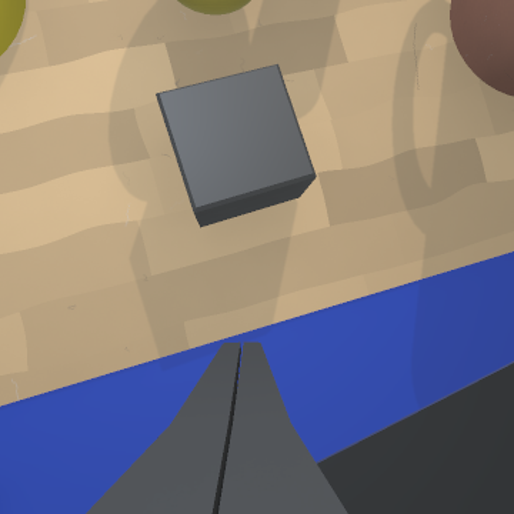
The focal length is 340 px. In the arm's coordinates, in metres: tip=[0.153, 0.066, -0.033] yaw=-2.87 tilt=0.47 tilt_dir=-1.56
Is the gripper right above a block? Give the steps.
Block: at (237, 143)
Going straight down, the gripper lands at: (237, 328)
Gap right in the picture ≈ 0.000 m
Gap up in the picture ≈ 0.074 m
Picture right, in the arm's axes = (cos(yaw), sin(yaw)) = (cos(-2.87), sin(-2.87)) = (-0.963, -0.268)
Picture up, in the arm's axes = (-sin(yaw), cos(yaw)) = (0.268, -0.963)
Move = gap right × picture right + gap up × picture up = 0.000 × (-0.963, -0.268) + 0.074 × (0.268, -0.963) = (0.020, -0.071) m
Target = tip + move = (0.153, 0.066) + (0.020, -0.071) = (0.173, -0.005) m
Length of the move = √(0.020² + (-0.071)²) = 0.074 m
Lined up (within 0.02 m)? 0.074 ≥ 0.02, so no
